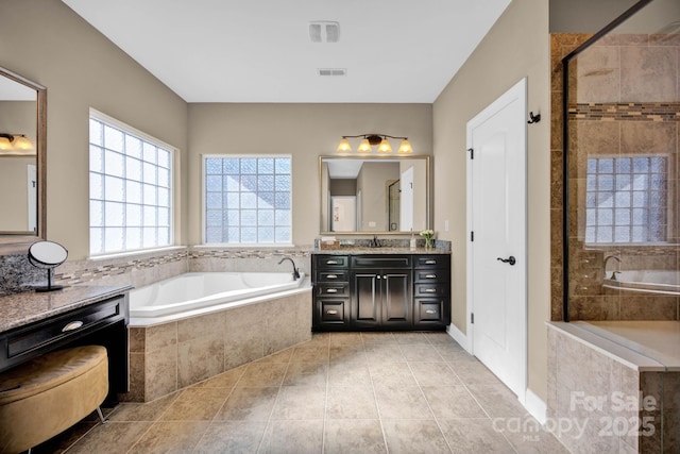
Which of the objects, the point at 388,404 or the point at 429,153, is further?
the point at 429,153

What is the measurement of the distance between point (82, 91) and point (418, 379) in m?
3.31

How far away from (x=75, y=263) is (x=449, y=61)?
3499mm

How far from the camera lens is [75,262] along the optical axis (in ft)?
7.50

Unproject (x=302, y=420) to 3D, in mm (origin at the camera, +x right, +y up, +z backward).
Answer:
(-228, -1168, -1903)

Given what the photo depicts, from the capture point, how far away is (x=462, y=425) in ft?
6.08

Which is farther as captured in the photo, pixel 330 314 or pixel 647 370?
pixel 330 314

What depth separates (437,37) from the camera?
2543mm

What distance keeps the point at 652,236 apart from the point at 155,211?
4.08 meters

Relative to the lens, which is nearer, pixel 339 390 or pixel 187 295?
pixel 339 390

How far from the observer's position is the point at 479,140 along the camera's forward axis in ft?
8.71

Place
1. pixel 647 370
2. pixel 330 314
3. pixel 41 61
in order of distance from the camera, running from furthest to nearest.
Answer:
pixel 330 314 → pixel 41 61 → pixel 647 370

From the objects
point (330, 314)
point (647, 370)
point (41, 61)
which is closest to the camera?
point (647, 370)

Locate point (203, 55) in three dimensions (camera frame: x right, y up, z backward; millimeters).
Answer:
(-1218, 1526, -2812)

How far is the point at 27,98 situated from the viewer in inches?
75.0

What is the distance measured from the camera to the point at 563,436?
1677 millimetres

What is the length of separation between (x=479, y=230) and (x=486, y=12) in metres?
1.62

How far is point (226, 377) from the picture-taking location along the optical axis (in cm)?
244

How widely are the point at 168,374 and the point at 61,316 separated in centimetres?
88

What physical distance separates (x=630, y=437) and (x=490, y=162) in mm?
1811

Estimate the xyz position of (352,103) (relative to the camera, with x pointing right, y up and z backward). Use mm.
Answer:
(152, 1528, -3908)

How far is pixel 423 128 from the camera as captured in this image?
3.96m

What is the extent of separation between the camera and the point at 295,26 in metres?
2.39
